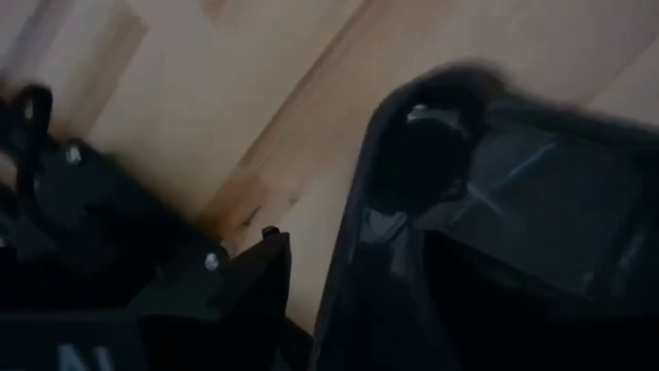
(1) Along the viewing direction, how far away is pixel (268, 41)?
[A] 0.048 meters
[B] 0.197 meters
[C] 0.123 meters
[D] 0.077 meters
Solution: [B] 0.197 meters
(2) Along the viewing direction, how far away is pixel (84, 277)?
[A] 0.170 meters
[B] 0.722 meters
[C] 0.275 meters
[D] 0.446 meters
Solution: [A] 0.170 meters
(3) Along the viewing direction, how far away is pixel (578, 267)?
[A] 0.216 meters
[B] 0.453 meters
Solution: [A] 0.216 meters
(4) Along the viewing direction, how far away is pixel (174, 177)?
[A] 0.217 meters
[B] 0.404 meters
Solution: [A] 0.217 meters
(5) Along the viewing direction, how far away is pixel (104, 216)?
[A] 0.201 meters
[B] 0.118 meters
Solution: [A] 0.201 meters
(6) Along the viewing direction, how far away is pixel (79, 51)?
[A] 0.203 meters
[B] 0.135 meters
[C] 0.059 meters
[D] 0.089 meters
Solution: [A] 0.203 meters
